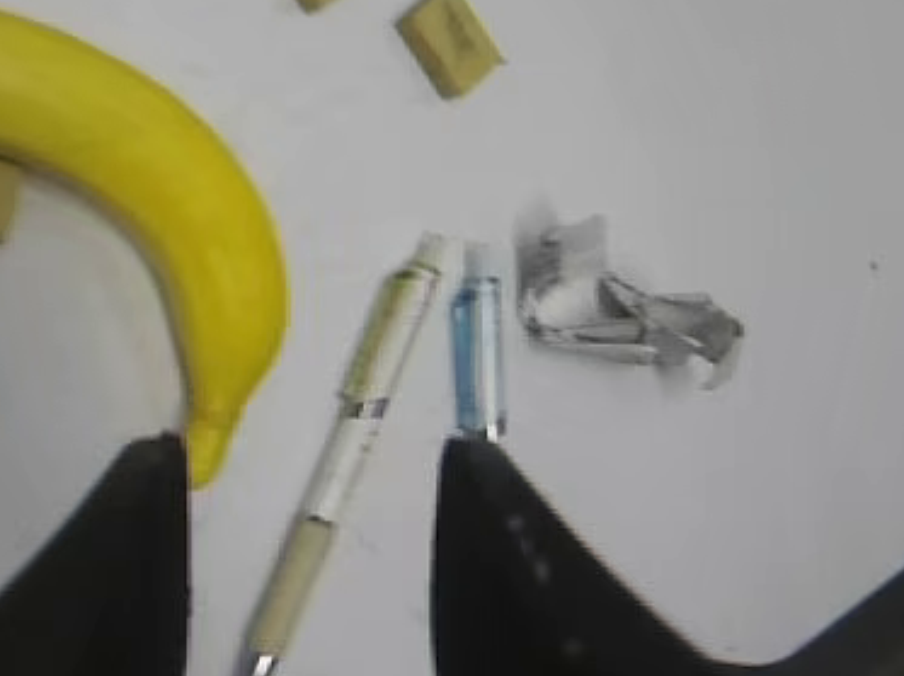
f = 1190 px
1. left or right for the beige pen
right
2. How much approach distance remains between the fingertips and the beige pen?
0.201 m
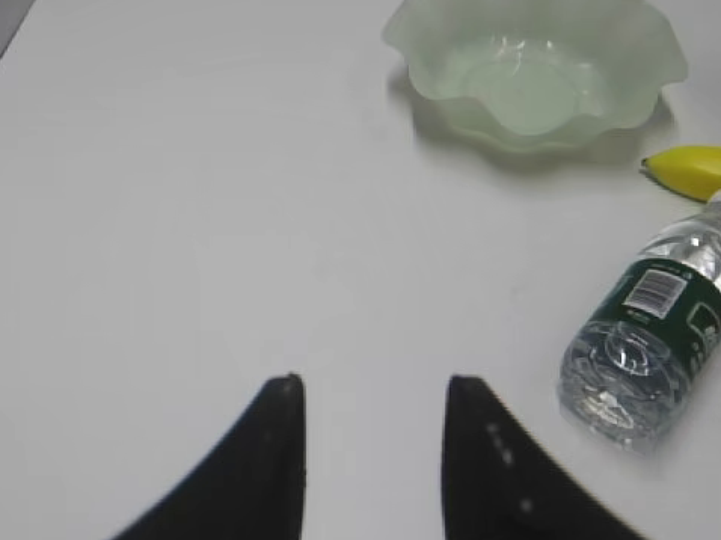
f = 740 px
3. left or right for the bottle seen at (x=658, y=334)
right
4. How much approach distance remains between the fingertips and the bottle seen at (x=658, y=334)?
0.215 m
